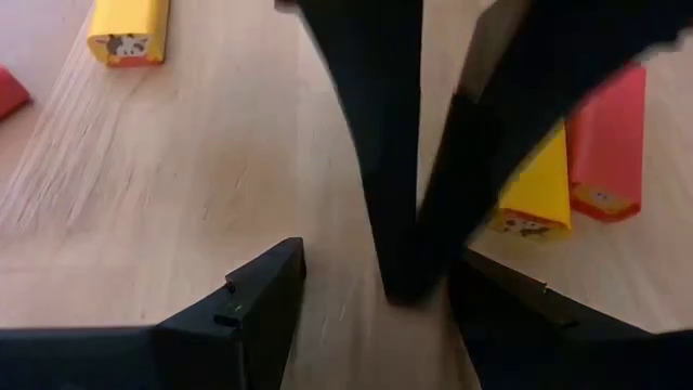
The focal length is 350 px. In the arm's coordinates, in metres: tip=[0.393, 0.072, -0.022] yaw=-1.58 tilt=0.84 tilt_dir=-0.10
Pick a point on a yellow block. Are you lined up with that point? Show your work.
Yellow block: at (126, 41)
Spot straight below the gripper: (381, 259)
Error right in the picture ≈ -0.091 m
Error up in the picture ≈ 0.072 m
Picture right, in the arm's axes = (cos(yaw), sin(yaw)) = (cos(-1.58), sin(-1.58)) = (-0.009, -1.000)
Picture up, in the arm's axes = (-sin(yaw), cos(yaw)) = (1.000, -0.009)
Move = error right × picture right + error up × picture up = -0.091 × (-0.009, -1.000) + 0.072 × (1.000, -0.009) = (0.073, 0.090) m
New position = tip + move = (0.393, 0.072) + (0.073, 0.090) = (0.466, 0.162) m
Length of the move = √(0.073² + 0.090²) = 0.116 m
Lined up (within 0.02 m)? 0.116 ≥ 0.02, so no
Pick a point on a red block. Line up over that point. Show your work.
Red block: at (607, 119)
Spot straight below the gripper: (381, 259)
Error right in the picture ≈ 0.071 m
Error up in the picture ≈ 0.040 m
Picture right, in the arm's axes = (cos(yaw), sin(yaw)) = (cos(-1.58), sin(-1.58)) = (-0.009, -1.000)
Picture up, in the arm's axes = (-sin(yaw), cos(yaw)) = (1.000, -0.009)
Move = error right × picture right + error up × picture up = 0.071 × (-0.009, -1.000) + 0.040 × (1.000, -0.009) = (0.039, -0.071) m
New position = tip + move = (0.393, 0.072) + (0.039, -0.071) = (0.432, 0.001) m
Length of the move = √(0.039² + (-0.071)²) = 0.081 m
Already lined up (within 0.02 m)? 0.081 ≥ 0.02, so no
